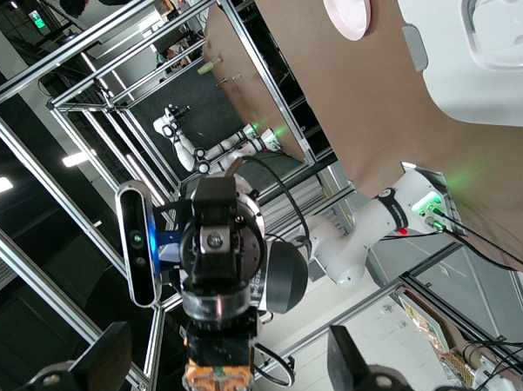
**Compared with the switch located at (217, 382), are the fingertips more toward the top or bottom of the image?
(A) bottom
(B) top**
B

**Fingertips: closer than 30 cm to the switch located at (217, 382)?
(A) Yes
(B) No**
A

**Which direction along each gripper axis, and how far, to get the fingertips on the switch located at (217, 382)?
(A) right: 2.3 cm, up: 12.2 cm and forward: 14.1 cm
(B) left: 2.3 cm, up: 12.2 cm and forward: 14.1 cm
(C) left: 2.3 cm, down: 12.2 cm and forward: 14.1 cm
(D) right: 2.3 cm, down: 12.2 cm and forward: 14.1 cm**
C

